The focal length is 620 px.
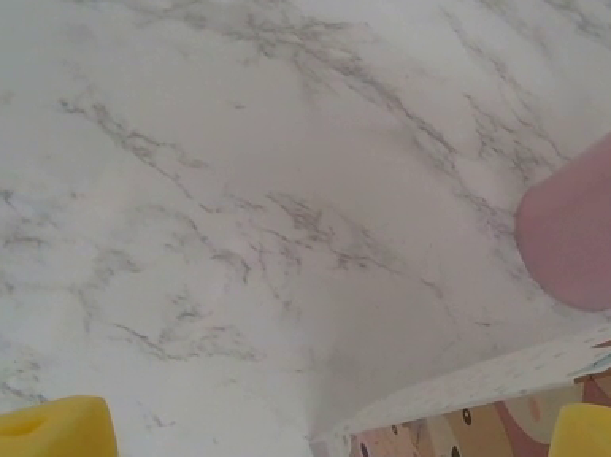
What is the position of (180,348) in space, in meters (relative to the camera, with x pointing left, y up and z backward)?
(0.071, -0.068, -0.354)

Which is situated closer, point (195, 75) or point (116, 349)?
point (116, 349)

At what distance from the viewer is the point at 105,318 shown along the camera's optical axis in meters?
0.349

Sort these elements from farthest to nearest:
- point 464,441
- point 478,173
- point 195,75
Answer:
point 478,173, point 195,75, point 464,441

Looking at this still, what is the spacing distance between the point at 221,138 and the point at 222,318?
12.0 cm

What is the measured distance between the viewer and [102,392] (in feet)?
1.097

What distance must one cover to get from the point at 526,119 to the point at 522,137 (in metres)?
0.017

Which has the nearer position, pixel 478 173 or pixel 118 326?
pixel 118 326

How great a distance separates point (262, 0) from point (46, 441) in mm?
430

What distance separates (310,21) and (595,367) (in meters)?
0.383

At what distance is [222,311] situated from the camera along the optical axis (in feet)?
1.205

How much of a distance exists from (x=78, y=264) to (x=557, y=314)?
1.042 feet

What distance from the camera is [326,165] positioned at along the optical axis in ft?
1.385

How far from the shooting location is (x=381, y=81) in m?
0.461

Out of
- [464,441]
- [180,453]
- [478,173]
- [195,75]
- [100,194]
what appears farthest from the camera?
[478,173]

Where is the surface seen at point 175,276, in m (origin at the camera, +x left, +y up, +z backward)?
(0.076, -0.029, -0.368)

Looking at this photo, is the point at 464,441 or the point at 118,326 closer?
the point at 464,441

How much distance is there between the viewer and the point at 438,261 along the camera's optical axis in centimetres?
41.8

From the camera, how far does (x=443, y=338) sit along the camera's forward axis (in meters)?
0.398

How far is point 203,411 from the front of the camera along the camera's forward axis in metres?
0.344

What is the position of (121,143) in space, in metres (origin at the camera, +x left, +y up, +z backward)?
(0.114, 0.053, -0.390)

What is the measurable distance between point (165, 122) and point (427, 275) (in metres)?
0.198

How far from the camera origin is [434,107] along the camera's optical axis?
46.5 cm
